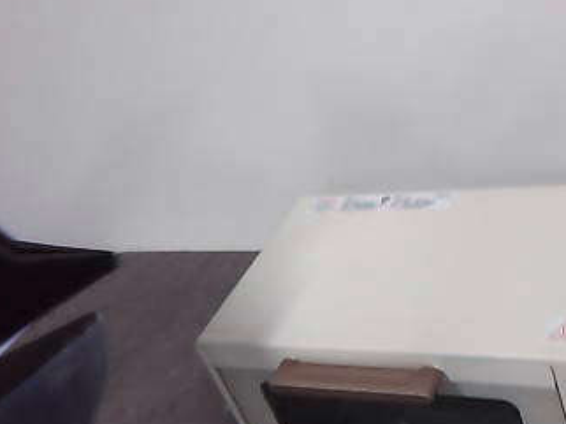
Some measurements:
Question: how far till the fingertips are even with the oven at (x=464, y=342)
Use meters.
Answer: approx. 0.359 meters

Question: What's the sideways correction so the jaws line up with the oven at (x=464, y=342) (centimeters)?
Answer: right by 5.3 centimeters

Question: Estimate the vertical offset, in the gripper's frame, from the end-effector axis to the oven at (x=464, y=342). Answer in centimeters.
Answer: down by 23.4 centimeters

